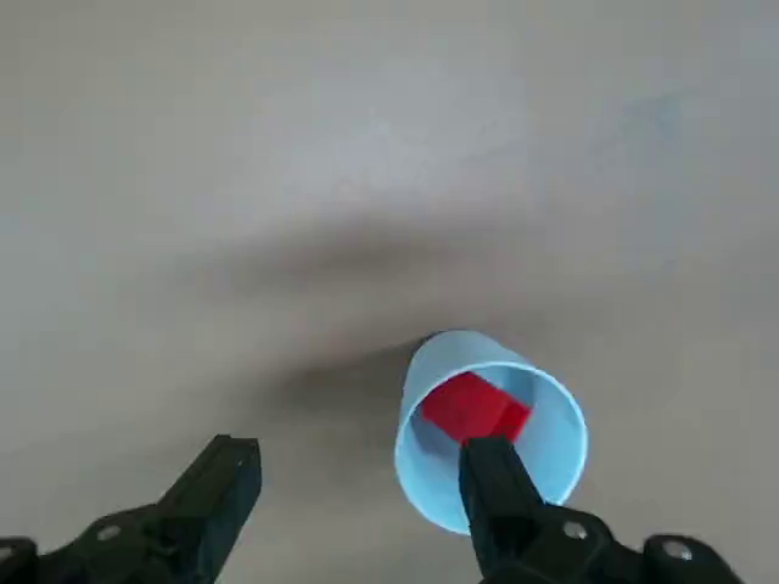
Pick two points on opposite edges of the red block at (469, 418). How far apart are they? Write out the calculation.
Actual size ≈ 3.0 cm
Edge pixels: (455, 441), (491, 384)
Size in the image = √((491 − 455)² + (441 − 384)²) = 67 px
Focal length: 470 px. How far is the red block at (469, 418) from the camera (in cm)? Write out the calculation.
Depth = focal length × actual size ÷ size in the image = 470 × 3.0 ÷ 67 = 21.0 cm
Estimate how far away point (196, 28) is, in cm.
22.3
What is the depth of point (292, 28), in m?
0.226
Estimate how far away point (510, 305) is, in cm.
26.0
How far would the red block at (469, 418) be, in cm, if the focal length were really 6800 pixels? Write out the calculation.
Depth = focal length × actual size ÷ size in the image = 6800 × 3.0 ÷ 67 = 304.5 cm
